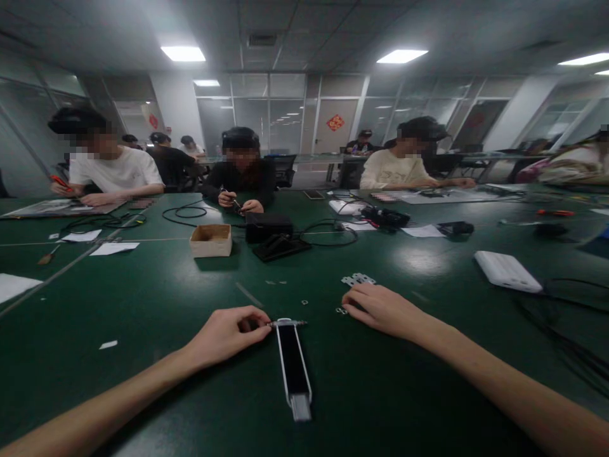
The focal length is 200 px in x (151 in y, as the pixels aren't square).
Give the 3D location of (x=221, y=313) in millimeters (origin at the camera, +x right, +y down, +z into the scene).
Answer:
(-122, 167, 275)

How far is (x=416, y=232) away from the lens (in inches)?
29.73

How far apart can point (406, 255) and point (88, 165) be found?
1.61 m

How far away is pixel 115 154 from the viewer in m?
0.90

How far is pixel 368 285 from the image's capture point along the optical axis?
0.40 m

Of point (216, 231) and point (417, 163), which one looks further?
point (417, 163)

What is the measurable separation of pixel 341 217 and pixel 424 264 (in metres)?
0.35

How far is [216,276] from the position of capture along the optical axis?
0.43 m

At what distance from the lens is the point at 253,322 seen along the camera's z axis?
0.31 meters

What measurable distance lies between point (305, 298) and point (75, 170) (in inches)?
58.22

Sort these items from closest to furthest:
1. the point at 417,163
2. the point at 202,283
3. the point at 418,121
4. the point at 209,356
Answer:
the point at 209,356 < the point at 202,283 < the point at 418,121 < the point at 417,163

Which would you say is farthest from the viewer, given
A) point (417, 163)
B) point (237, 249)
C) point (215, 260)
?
point (417, 163)

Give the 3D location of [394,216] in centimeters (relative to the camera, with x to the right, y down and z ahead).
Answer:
(32.0, -5.6, 82.1)

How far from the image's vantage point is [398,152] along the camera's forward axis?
1.37m

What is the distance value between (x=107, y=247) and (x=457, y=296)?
2.855 feet

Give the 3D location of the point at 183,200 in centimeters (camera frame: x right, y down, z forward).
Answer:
(-59.3, -18.3, 89.9)

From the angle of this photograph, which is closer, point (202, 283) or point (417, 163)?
point (202, 283)

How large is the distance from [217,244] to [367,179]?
1.22 metres

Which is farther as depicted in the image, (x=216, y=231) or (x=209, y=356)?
(x=216, y=231)

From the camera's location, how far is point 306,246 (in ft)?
1.88

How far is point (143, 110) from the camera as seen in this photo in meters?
4.49

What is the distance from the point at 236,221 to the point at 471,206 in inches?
41.01

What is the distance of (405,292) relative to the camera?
45.1cm
